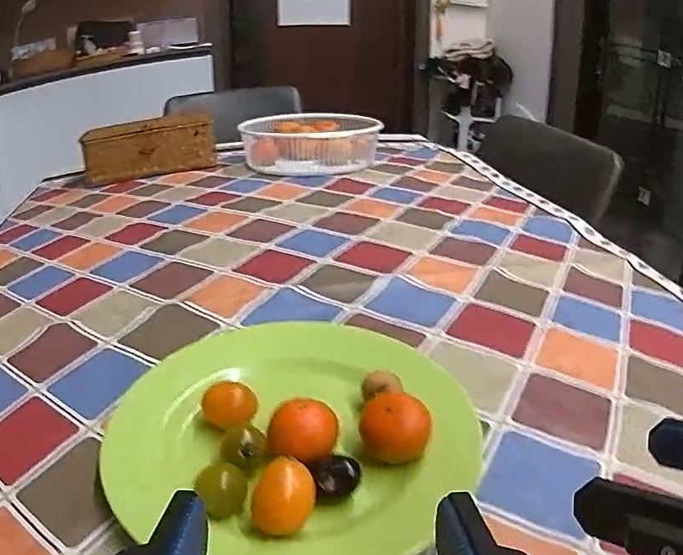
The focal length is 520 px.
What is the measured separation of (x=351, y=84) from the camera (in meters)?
2.36

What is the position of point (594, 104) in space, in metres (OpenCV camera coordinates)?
(0.954, -0.697, 1.742)

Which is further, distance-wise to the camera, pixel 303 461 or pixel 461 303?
pixel 461 303

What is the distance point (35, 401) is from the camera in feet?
1.06

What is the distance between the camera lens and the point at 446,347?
387mm

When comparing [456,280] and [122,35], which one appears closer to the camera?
[456,280]

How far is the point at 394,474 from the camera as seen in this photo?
261 mm

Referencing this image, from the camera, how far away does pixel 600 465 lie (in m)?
0.27

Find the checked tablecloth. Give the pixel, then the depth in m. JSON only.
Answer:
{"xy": [293, 272], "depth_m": 0.503}

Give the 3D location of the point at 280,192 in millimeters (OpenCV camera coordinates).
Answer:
(-88, -126, 754)

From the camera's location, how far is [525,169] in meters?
0.84

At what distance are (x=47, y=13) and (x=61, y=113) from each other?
1.698 ft

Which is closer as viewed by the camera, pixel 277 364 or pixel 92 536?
pixel 92 536

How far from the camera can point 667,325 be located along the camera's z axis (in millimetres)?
433

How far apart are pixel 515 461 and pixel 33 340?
1.299 feet

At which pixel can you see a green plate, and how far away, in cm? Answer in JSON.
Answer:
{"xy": [161, 447], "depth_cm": 27.1}

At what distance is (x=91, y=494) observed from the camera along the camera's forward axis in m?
0.25

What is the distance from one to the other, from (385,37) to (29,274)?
2189 mm

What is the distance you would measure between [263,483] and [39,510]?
139mm
